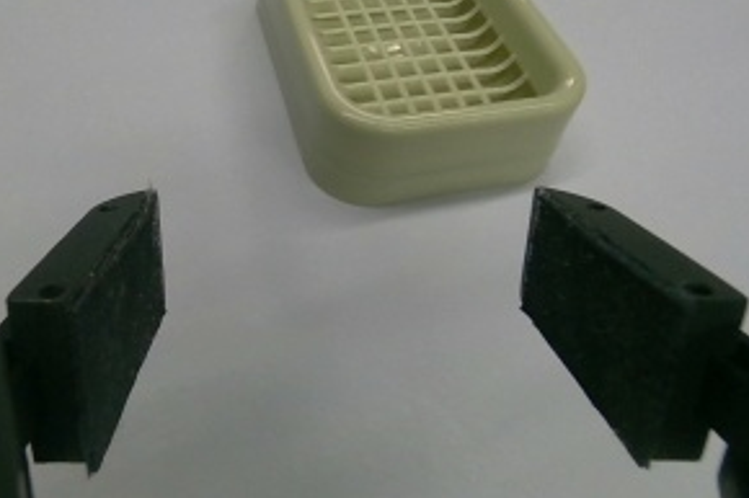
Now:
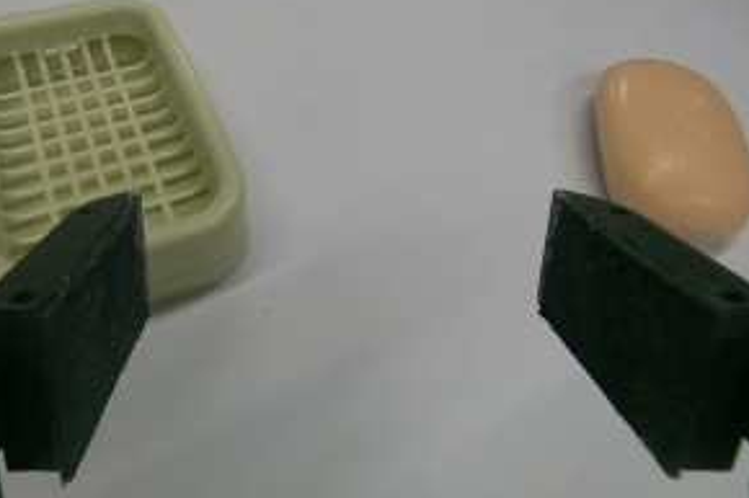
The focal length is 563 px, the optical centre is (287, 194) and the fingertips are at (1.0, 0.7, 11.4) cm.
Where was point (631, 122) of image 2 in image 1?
out of view
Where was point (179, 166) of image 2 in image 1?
[493, 64]
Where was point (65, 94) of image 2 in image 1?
out of view
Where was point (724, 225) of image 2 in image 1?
out of view
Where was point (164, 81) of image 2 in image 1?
out of view
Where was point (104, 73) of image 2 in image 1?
out of view
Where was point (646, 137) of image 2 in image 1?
out of view
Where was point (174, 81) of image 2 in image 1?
out of view
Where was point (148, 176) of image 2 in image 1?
[461, 70]
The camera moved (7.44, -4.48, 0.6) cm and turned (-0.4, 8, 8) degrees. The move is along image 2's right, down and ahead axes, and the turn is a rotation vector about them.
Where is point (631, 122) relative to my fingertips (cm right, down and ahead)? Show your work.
In image 1: out of view, so can't triangulate
Estimated depth ~ 22.1 cm
Right of the camera ~ 13.7 cm
Down from the camera ~ -2.8 cm
Offset = (right, down, depth) - fingertips = (13.7, -2.8, 22.1) - (1.0, 0.7, 11.4) = (12.7, -3.5, 10.7) cm
Between the fingers? no
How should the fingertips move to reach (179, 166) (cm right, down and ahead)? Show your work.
In image 1: (493, 64)
Lens distortion: small
Without the rotation = (493, 64) rotated by (0.4, -8, -8) degrees = (389, 44)
Shift in x = 389 - 179 = 210 px
Pixels from centre = 389 - 287 = 102 px
Depth = (focal length * move right - pixels from centre * move ahead) / shift = (563 * 7.44 - 102 * 0.6) / 210 = (4188.72 - 61.2) / 210 = 4127.52 / 210 = 19.7 cm
Right of the camera = (x - centre x) * depth / focal length = (179 - 287) * 19.7 / 563 = -3.8 cm
Down from the camera = (y - centre y) * depth / focal length = (166 - 194) * 19.7 / 563 = -1.0 cm
Offset = (right, down, depth) - fingertips = (-3.8, -1.0, 19.7) - (1.0, 0.7, 11.4) = (-4.8, -1.7, 8.3) cm
Between the fingers? no
